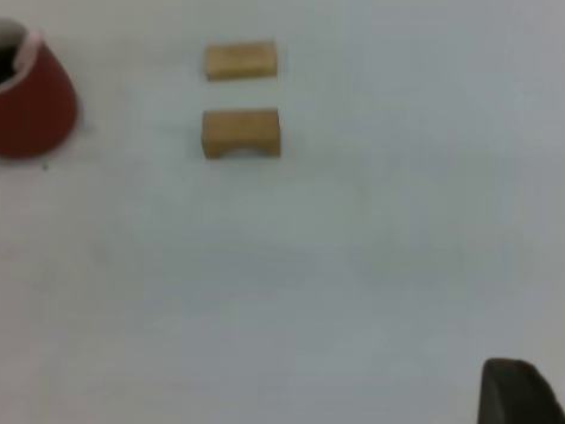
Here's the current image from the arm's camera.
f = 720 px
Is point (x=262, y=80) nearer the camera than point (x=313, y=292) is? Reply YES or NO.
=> NO
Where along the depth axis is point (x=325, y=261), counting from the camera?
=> 21.0 inches
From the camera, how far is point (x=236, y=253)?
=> 21.3 inches
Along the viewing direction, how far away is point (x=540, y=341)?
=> 19.7 inches
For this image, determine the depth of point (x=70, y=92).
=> 23.4 inches
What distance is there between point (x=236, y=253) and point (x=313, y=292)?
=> 2.6 inches
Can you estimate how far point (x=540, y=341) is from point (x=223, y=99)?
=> 12.3 inches
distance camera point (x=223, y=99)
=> 23.9 inches
